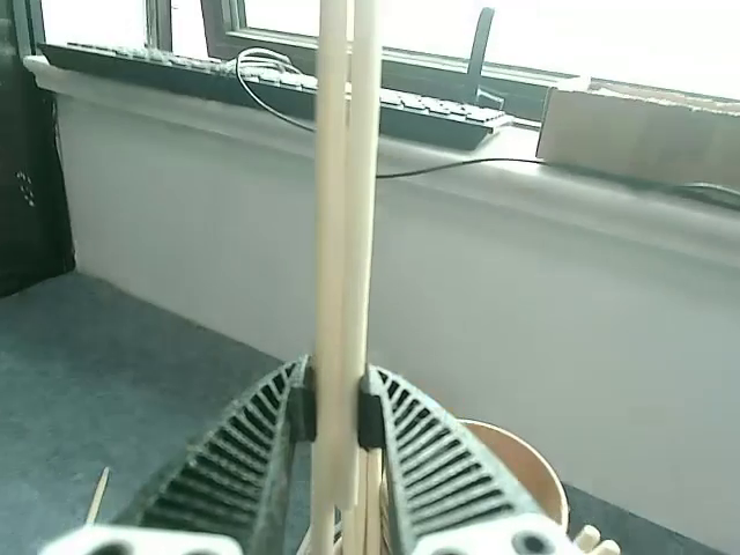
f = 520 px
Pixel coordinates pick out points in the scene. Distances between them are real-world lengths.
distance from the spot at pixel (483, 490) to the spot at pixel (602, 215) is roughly 31.1 centimetres
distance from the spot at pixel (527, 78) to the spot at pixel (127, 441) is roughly 56.9 centimetres
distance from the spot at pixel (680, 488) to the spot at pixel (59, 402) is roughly 58.2 centimetres
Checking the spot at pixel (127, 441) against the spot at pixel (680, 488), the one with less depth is the spot at pixel (680, 488).
